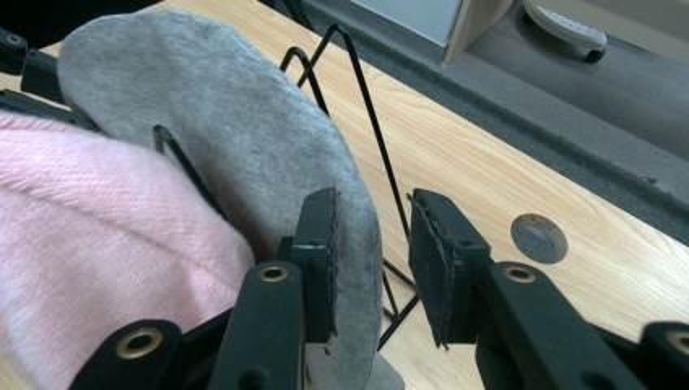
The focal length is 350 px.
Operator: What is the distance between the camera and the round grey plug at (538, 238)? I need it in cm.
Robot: Somewhere near 31.2 cm.
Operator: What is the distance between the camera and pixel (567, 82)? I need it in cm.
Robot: Somewhere near 138.9 cm.
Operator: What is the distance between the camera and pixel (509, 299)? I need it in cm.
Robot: Somewhere near 6.1 cm.
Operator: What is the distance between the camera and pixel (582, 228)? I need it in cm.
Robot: Somewhere near 31.9 cm.
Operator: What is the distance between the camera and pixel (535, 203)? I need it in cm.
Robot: Somewhere near 33.1 cm.
